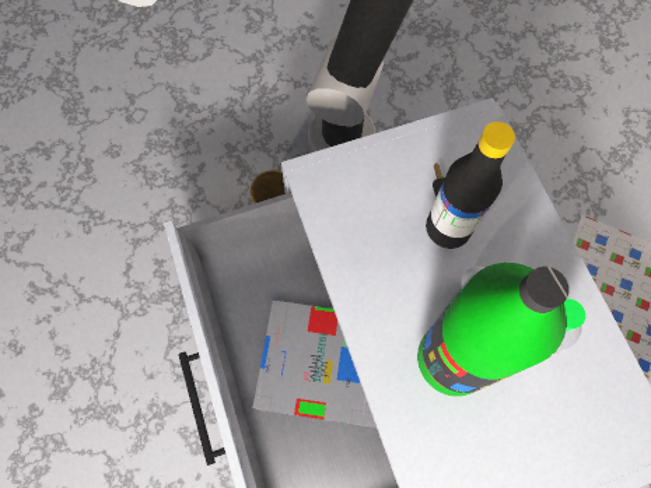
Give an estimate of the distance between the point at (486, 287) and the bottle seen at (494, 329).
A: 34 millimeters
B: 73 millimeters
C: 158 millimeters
A
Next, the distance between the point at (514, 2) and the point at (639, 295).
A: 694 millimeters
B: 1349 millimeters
A
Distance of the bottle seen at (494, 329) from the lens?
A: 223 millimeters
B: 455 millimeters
B
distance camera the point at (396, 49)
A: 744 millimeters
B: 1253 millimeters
B
